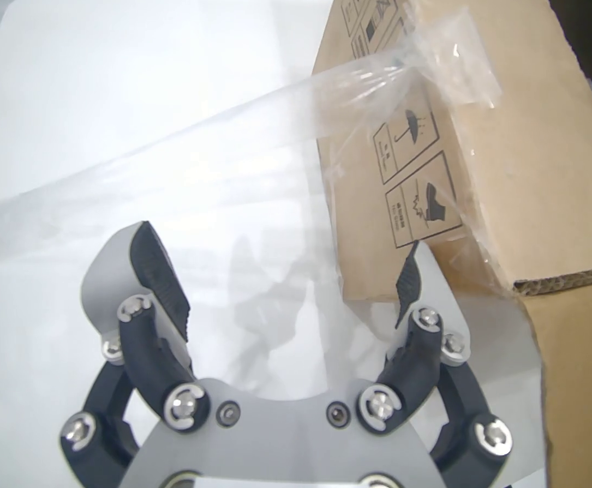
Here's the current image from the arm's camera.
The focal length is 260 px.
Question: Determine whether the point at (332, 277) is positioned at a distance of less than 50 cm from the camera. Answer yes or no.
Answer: Yes.

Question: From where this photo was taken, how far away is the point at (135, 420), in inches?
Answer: 7.6

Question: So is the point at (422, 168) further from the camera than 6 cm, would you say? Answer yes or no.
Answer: Yes.

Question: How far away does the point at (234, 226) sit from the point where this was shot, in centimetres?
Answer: 23.8

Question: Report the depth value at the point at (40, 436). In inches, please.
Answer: 6.9

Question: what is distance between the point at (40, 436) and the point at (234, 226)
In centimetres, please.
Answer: 21.9

